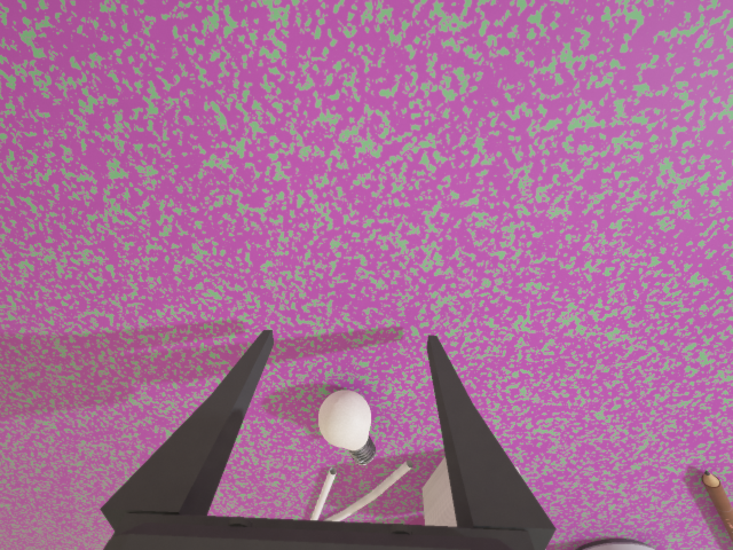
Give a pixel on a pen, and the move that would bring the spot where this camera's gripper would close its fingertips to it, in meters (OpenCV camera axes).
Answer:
(719, 500), offset (0.212, 0.102, 0.042)

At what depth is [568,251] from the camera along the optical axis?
0.13 meters

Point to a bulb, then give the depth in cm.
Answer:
[347, 424], 15.8 cm

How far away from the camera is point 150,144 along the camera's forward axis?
0.12 metres

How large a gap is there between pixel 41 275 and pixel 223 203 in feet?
0.34

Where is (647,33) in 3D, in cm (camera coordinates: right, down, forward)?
(8.4, -7.2, 10.0)

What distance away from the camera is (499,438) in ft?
0.63

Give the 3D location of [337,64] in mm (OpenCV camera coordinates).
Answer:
(-10, -69, 108)

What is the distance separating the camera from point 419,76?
109 millimetres

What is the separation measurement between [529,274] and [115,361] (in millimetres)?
215

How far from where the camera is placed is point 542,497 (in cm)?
21.6

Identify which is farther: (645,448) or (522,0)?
(645,448)

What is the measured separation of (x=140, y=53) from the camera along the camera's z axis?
0.11 m

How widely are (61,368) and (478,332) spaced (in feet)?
0.75

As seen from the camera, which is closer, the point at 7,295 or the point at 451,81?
the point at 451,81

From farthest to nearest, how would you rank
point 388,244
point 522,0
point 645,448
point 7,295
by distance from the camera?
point 645,448 → point 7,295 → point 388,244 → point 522,0

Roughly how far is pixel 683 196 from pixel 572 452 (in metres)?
0.15

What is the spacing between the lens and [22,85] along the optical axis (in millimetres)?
118

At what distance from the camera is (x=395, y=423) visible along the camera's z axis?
19.1 cm
